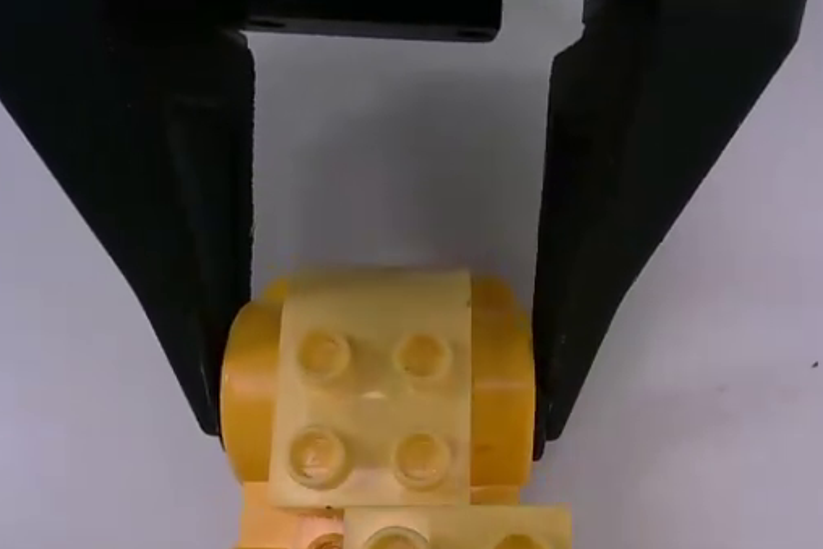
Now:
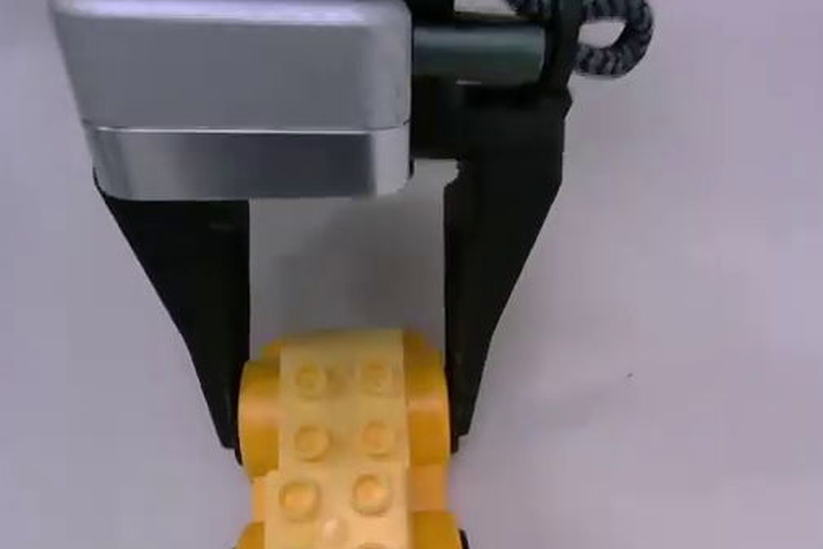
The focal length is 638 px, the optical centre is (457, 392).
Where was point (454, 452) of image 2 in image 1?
[536, 461]
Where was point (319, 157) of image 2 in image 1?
moved
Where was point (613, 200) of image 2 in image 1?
[806, 82]
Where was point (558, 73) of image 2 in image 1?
moved
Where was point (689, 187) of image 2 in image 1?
out of view
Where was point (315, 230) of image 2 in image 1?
[358, 112]
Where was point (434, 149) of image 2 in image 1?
moved
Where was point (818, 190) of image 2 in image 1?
out of view
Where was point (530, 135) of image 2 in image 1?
out of view
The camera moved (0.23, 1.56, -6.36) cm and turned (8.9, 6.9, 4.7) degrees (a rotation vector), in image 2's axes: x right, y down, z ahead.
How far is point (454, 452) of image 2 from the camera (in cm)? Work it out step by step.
Match in image 1: (536, 461)
Lens distortion: small
With the camera's turn undone = (536, 461) rotated by (-8.9, -6.9, -4.7) degrees = (469, 559)
Parallax in y = 559 - 452 = 107 px
Pixels from centre = 559 - 392 = 167 px
Depth = (focal length * move down - pixels from centre * move ahead) / parallax = (638 * 1.56 - 167 * (-6.36)) / 107 = (995.28 - (-1062.12)) / 107 = 2057.4 / 107 = 19.2 cm
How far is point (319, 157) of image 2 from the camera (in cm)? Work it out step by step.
Match in image 1: it moved, so can't triangulate
Estimated depth ≈ 9.5 cm
